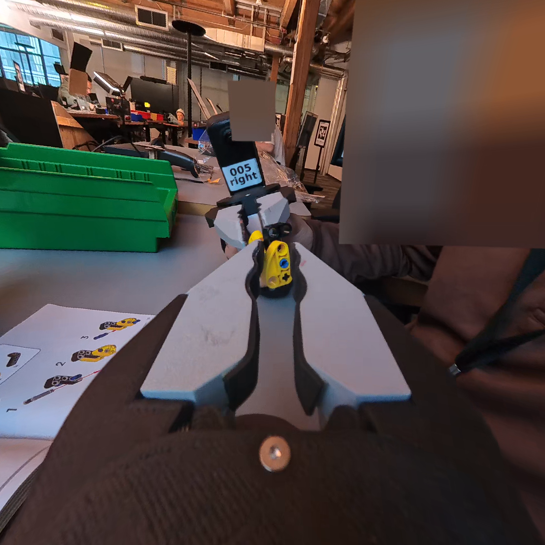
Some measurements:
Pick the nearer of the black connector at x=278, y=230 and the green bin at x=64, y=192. black connector
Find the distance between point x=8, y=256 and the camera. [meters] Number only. 0.325
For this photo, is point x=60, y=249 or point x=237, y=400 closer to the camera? point x=237, y=400
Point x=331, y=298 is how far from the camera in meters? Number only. 0.092
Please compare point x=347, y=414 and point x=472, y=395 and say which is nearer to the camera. point x=347, y=414
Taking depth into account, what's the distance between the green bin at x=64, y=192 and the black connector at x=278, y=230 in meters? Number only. 0.296
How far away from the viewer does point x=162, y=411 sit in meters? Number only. 0.062
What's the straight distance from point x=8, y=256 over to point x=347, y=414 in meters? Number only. 0.429
